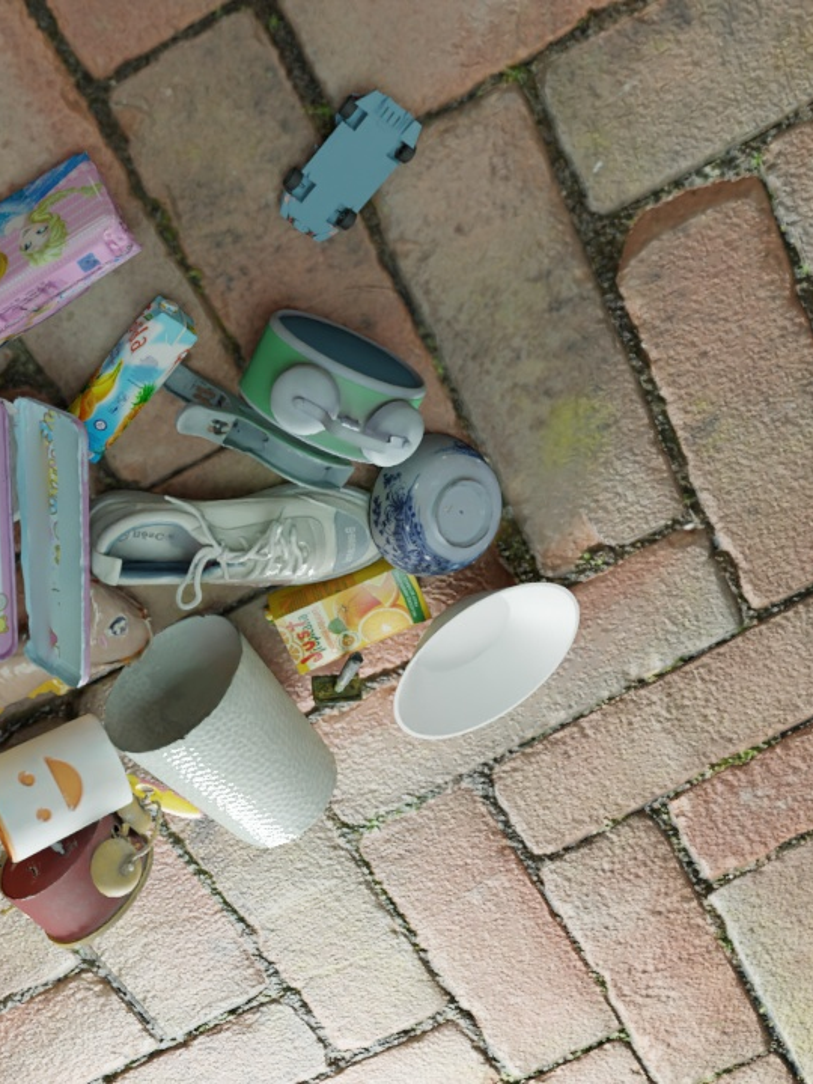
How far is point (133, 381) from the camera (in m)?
0.973
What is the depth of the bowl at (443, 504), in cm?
105.2
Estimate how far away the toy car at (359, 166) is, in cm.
94.6
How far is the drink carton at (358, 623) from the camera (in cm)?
111.1
